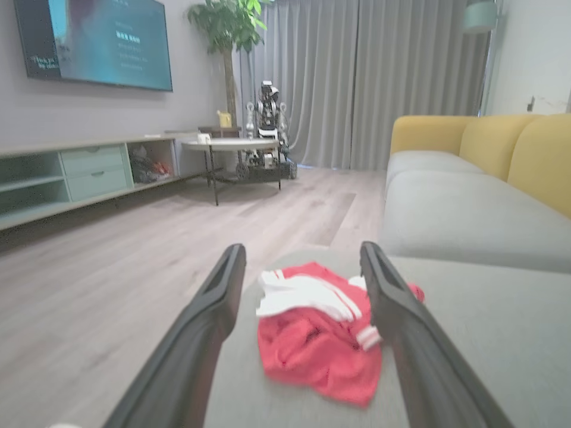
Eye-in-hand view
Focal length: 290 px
**Is the camera more than 10 ft away from the point at <275, 248>? Write 1 for yes and 0 for no.**
0

**Is the camera more than 3 ft away from the TV at <99, 41>? Write 1 for yes and 0 for no.**
1

**Is the camera more than 7 ft away from the point at <335, 137>? Write 1 for yes and 0 for no.**
1

**Is the camera more than 3 ft away from the point at <509, 101>? Write 1 for yes and 0 for no.**
1

**Is the camera more than 20 ft away from the point at <428, 82>? Write 1 for yes and 0 for no.**
0

**Is the camera more than 4 ft away from the point at <438, 254>? Write 1 for yes and 0 for no.**
0

**quick check: the point at <123, 328> or the point at <106, 25> closer to cam? Reply in plain English.**
the point at <123, 328>

**Determine the distance from the TV at <99, 41> to the point at <106, 25>. Reply in plain English.**
Around 0.5 ft, point to point.

